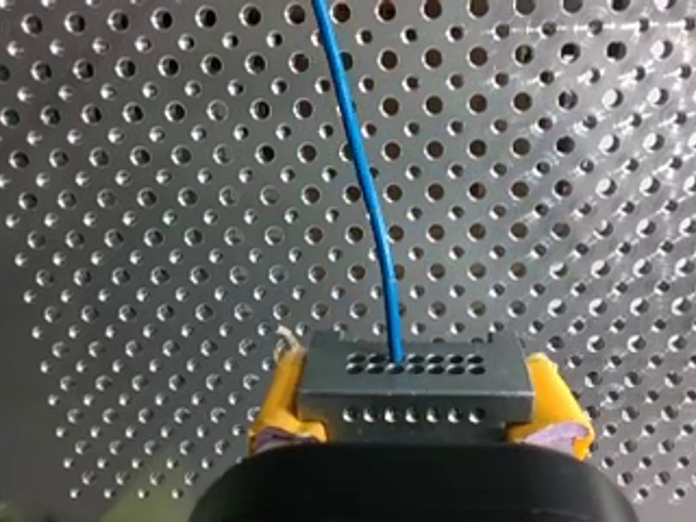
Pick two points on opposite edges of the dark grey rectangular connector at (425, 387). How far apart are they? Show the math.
True size ~ 4.4 cm
Edges: (301, 387), (531, 387)
Size in the image = 531 - 301 = 230 px
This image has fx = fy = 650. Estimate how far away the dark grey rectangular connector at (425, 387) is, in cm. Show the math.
Distance from the camera = focal length * true size / size in the image = 650 * 4.4 / 230 = 12.4 cm
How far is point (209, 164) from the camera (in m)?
0.313
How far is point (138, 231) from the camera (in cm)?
32.6
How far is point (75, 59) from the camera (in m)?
0.301
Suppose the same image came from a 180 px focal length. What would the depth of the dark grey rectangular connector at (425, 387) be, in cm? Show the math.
Distance from the camera = focal length * true size / size in the image = 180 * 4.4 / 230 = 3.4 cm
